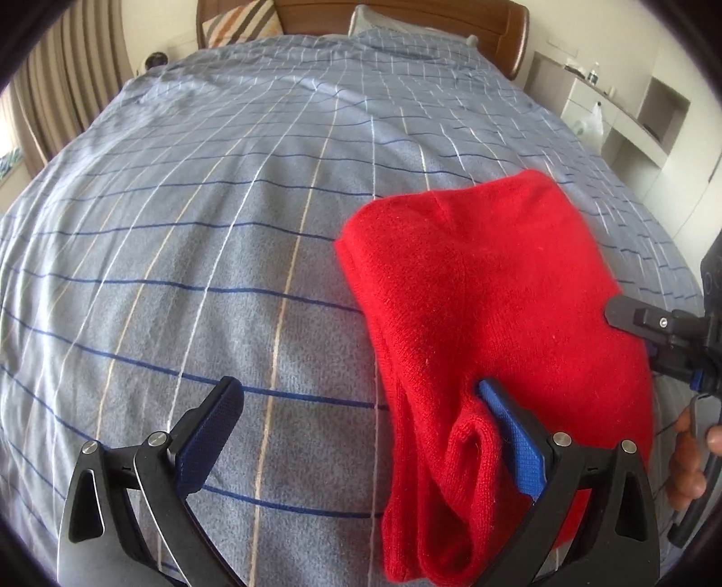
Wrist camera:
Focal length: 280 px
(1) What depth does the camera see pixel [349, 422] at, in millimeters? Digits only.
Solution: 110
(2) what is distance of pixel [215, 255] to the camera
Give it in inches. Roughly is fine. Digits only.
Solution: 6
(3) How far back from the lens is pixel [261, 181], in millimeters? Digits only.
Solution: 194
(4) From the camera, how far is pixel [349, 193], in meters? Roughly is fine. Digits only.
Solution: 0.20
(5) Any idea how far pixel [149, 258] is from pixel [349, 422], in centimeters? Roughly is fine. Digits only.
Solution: 16
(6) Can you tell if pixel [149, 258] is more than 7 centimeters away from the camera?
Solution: Yep.
